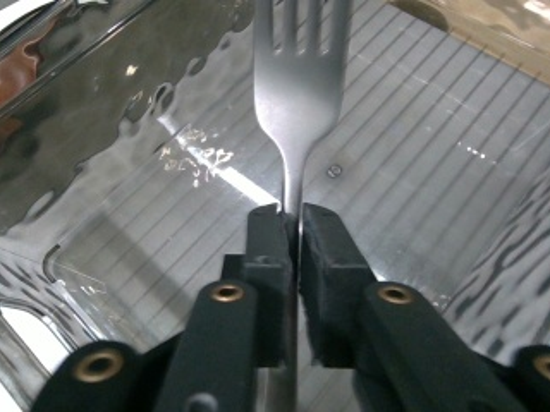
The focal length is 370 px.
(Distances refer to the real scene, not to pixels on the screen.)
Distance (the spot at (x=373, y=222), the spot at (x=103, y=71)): 13.0 cm.
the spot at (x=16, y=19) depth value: 20.2 cm.
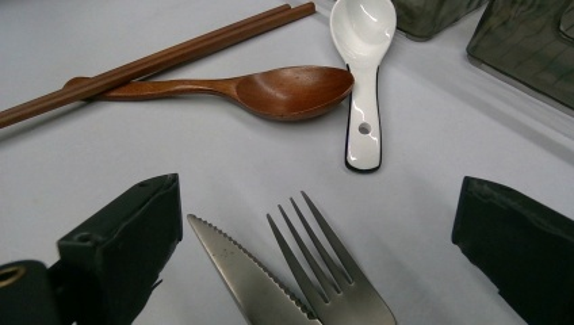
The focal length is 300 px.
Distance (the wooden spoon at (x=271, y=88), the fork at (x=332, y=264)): 9.7 cm.
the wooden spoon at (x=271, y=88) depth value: 16.2 cm.
